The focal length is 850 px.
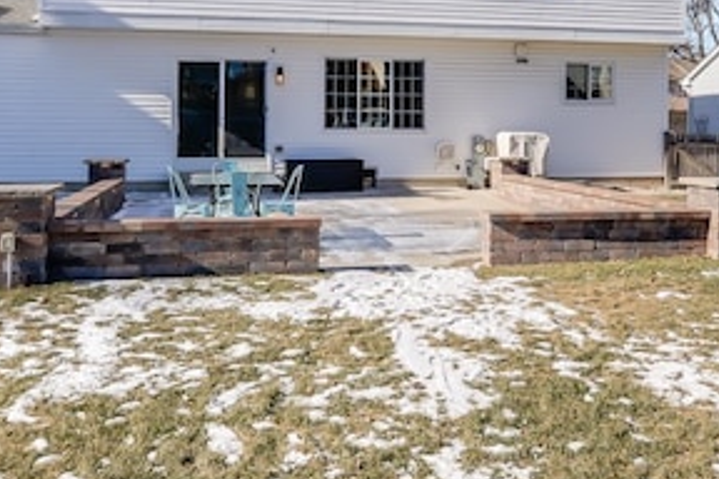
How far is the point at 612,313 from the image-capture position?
5974 mm

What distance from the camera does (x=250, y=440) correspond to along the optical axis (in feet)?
13.0

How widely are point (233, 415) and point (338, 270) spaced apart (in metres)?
3.38

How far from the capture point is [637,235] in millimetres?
7774

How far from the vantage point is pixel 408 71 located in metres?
16.2

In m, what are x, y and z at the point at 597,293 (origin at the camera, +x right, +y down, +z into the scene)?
(1.84, 0.40, 6.53)

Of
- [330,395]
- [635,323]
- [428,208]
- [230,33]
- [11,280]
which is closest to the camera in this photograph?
[330,395]

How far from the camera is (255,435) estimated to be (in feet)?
13.1

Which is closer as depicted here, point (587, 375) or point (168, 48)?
point (587, 375)

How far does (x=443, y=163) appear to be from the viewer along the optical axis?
16301mm

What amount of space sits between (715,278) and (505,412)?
3588mm

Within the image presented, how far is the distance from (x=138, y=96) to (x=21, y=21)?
234 centimetres

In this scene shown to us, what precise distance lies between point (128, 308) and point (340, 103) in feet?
34.0

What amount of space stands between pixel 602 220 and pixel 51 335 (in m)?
4.73

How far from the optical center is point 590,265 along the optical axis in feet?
24.6

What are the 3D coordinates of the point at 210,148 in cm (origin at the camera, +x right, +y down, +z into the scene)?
(-270, -170, 1556)

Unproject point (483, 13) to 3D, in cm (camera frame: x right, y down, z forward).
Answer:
(236, -431, 1573)

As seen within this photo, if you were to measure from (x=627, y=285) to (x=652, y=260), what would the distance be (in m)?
1.06

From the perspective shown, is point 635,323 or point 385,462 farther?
point 635,323

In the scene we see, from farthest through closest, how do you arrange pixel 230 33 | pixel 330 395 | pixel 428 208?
pixel 230 33, pixel 428 208, pixel 330 395

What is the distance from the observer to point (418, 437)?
3948mm

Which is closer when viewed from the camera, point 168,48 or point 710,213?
point 710,213

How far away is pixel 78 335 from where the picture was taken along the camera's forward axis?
554cm
